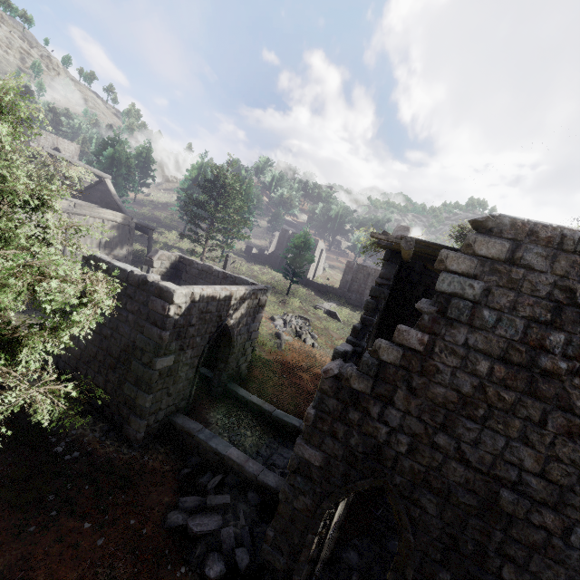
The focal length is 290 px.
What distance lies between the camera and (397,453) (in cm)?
591

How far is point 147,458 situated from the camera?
8914 mm

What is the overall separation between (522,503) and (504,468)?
0.57m

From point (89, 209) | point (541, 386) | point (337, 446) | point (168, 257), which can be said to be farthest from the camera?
point (89, 209)

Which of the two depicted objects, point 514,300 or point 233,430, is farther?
point 233,430

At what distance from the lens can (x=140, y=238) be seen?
34.8 m

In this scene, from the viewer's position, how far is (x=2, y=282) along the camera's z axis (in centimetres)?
352

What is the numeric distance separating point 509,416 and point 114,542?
8.71 m

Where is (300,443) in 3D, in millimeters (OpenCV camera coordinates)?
(242, 3567, 6734)

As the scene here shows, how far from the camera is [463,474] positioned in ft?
17.8

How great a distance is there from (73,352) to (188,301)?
499 cm

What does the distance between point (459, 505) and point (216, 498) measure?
20.0ft

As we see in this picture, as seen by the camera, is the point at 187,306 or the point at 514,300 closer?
the point at 514,300

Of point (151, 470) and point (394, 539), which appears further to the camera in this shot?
point (394, 539)

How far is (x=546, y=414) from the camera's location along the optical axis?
4.93 meters

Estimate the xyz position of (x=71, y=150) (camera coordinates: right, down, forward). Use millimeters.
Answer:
(-33159, -21076, 43938)

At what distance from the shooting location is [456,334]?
5.45 meters

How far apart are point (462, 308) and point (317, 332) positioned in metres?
20.9

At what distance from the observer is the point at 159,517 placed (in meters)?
7.56

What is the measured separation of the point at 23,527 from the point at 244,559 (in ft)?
16.0

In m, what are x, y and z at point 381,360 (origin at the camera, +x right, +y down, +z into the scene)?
(1.89, 1.44, 5.95)

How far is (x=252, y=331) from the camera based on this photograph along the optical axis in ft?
44.2

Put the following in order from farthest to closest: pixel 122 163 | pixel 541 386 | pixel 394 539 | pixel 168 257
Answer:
pixel 122 163
pixel 168 257
pixel 394 539
pixel 541 386
